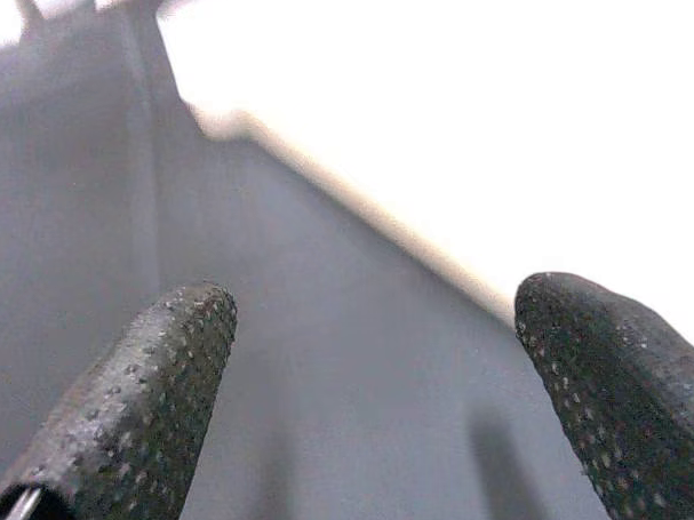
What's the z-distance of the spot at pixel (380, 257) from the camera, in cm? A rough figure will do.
about 21 cm
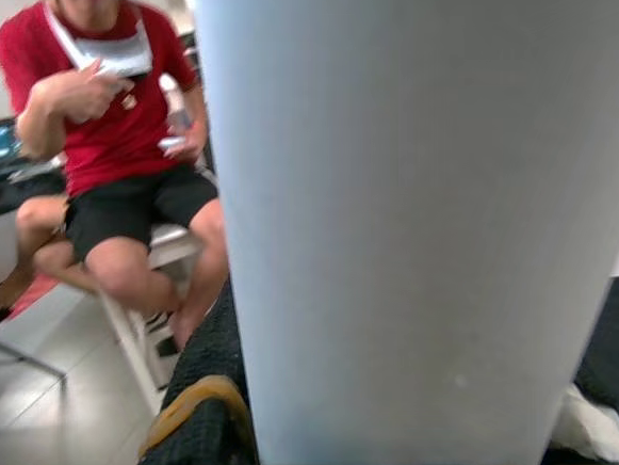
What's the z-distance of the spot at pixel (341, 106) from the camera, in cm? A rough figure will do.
about 5 cm
